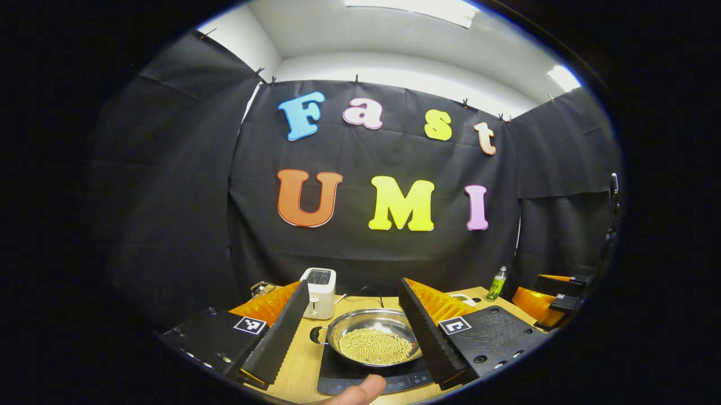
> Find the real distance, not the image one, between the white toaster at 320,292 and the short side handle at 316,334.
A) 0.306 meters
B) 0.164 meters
B) 0.164 meters
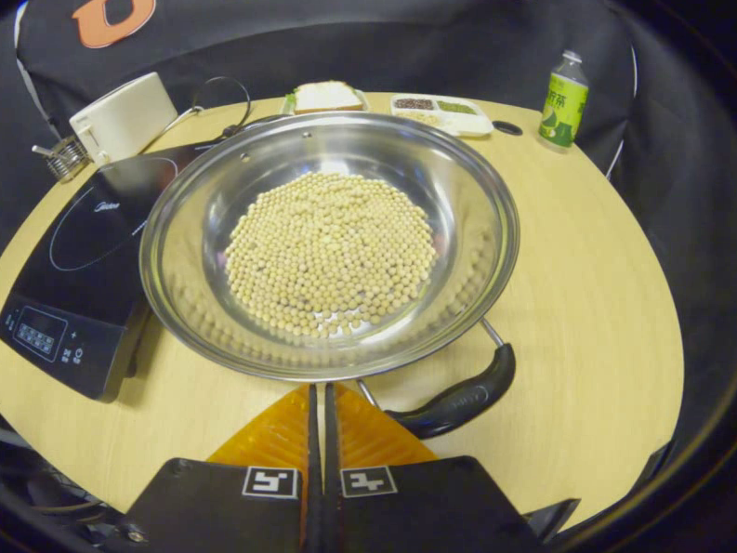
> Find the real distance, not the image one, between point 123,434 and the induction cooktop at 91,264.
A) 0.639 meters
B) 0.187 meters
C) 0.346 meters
B) 0.187 meters
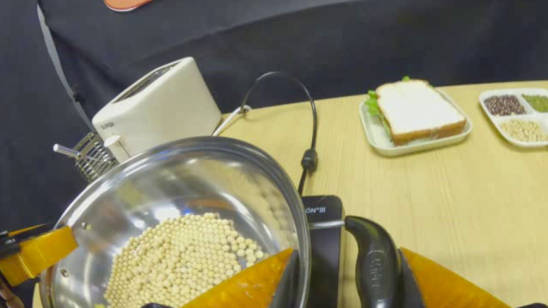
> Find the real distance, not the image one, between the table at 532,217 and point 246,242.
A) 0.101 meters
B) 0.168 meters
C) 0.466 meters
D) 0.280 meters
D) 0.280 meters
